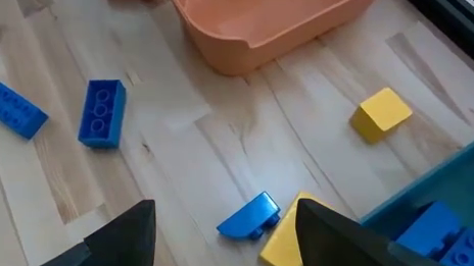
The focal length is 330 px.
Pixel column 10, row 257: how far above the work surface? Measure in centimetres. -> 0.0 cm
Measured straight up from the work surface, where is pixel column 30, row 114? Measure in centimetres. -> 1.9 cm
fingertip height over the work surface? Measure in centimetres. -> 18.1 cm
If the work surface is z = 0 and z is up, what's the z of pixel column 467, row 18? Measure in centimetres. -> 1.6 cm
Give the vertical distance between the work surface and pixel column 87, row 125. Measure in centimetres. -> 2.0 cm
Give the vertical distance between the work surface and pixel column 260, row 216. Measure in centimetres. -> 3.2 cm
